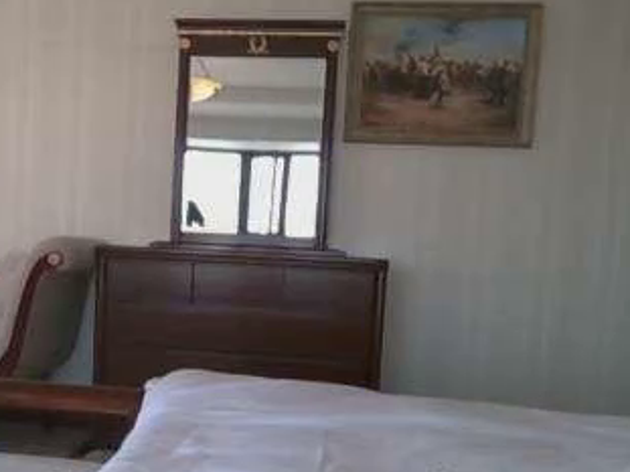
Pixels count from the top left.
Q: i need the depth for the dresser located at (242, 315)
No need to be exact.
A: About 311 centimeters
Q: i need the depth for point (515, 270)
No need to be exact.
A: About 362 centimeters
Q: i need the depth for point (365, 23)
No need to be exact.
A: About 362 centimeters
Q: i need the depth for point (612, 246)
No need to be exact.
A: About 363 centimeters
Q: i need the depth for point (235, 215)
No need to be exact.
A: About 358 centimeters
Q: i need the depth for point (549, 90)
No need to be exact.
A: About 364 centimeters
